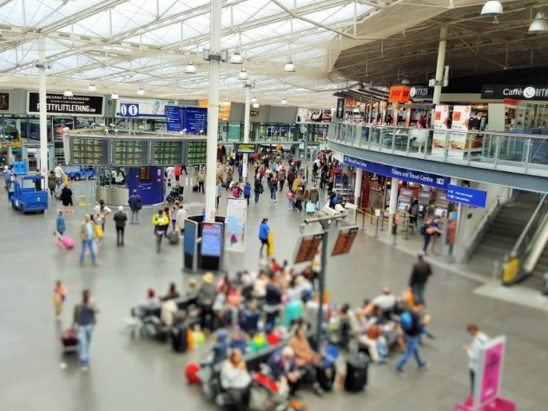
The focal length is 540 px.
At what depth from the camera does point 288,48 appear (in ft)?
91.9

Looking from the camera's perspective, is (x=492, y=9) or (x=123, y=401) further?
(x=492, y=9)

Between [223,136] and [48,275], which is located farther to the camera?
[223,136]

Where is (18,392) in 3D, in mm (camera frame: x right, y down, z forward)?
(-3562, 2605, 7479)

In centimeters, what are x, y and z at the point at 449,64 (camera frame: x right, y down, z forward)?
(1027, -824, 3174)

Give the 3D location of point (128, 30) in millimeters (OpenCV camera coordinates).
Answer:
(-6714, -8030, 24738)

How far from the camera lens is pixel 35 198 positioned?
15399mm

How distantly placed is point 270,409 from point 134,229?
11.1 meters

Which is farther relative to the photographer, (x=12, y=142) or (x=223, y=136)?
(x=223, y=136)

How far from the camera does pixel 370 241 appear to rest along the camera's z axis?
1456cm

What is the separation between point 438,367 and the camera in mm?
9289

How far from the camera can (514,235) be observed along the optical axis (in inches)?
480

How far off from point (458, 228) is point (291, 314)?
544cm

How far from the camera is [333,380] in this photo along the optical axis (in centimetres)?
855

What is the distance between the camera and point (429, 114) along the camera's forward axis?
26106 mm

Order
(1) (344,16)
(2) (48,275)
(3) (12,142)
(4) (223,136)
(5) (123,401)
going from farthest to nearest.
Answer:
(4) (223,136)
(3) (12,142)
(1) (344,16)
(2) (48,275)
(5) (123,401)

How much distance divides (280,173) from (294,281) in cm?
1997

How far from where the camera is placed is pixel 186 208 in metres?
23.1

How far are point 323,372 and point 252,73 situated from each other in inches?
1192

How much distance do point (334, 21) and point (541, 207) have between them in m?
13.5

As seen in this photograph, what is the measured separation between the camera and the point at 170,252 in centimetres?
1449

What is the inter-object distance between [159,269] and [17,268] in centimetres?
363

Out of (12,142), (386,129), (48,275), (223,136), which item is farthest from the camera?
(223,136)
